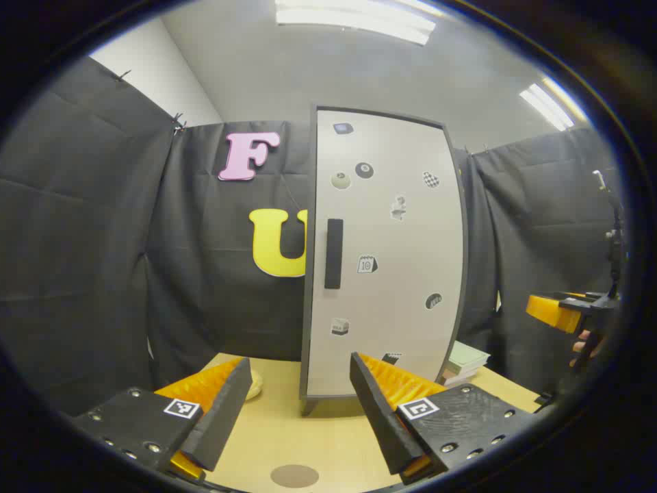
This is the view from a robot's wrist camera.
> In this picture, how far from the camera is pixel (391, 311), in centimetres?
About 43.1 cm from the camera.
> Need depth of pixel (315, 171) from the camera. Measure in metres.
Depth: 0.444 m.
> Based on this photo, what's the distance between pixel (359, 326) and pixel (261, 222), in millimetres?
Approximately 608 mm.
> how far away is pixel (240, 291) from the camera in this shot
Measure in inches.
Pixel (240, 291) sits about 32.0 in away.
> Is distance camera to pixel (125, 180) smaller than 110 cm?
Yes.
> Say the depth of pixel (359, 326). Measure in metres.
The depth is 0.421 m.
